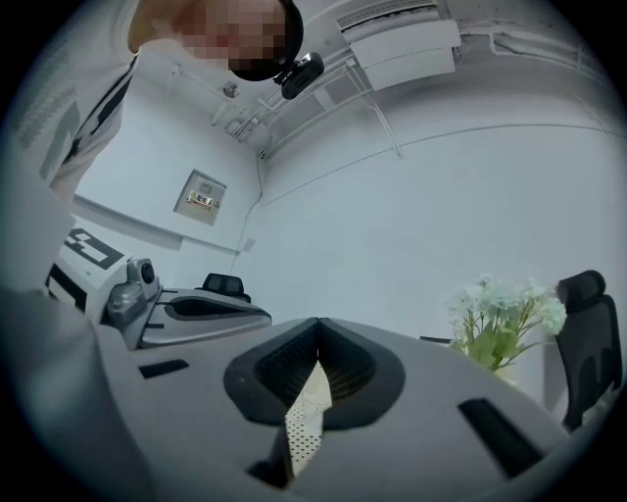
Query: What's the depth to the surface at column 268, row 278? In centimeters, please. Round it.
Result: 128 cm from the camera.
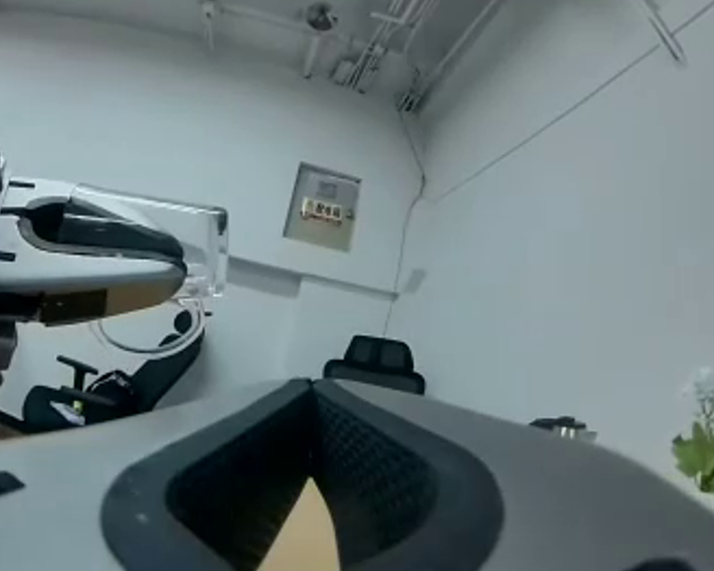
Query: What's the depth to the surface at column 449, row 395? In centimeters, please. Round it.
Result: 158 cm from the camera.
